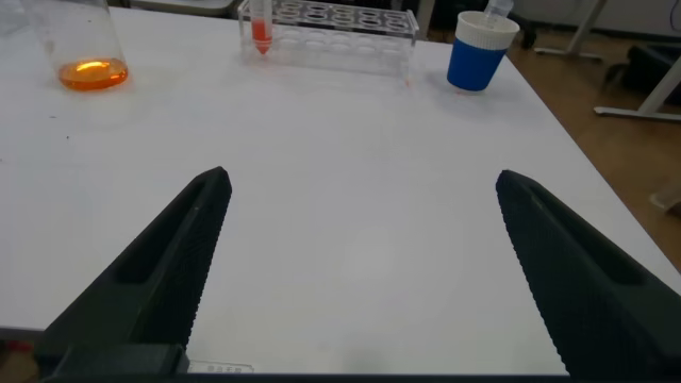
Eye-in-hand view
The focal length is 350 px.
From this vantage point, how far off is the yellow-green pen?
This image doesn't seem to have a yellow-green pen in it.
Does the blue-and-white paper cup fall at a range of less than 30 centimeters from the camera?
No
